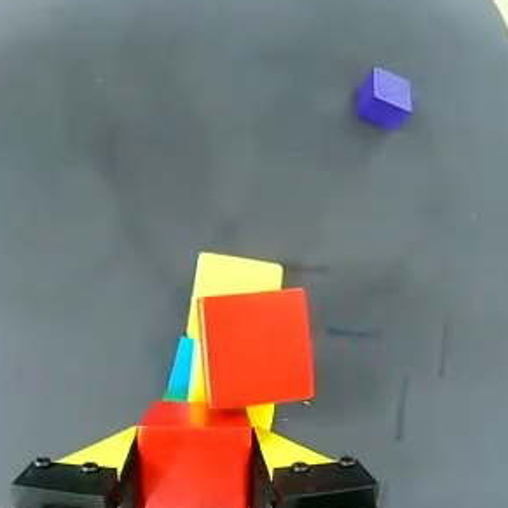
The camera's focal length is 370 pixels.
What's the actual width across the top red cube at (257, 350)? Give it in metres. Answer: approx. 0.029 metres
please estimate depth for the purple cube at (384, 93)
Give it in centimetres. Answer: approx. 19.9 centimetres
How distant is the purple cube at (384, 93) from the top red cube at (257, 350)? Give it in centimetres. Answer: approx. 21.1 centimetres
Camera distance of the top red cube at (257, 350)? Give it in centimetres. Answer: approx. 9.6 centimetres
